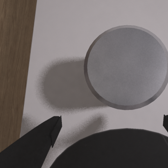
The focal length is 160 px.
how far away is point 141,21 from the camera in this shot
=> 24.1 cm.
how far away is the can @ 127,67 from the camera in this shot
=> 13.3 cm.
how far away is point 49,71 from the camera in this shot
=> 26.8 cm.
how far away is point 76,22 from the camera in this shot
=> 26.4 cm.
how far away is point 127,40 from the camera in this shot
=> 13.5 cm.
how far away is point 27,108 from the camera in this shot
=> 27.1 cm.
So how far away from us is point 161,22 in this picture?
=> 23.5 cm.
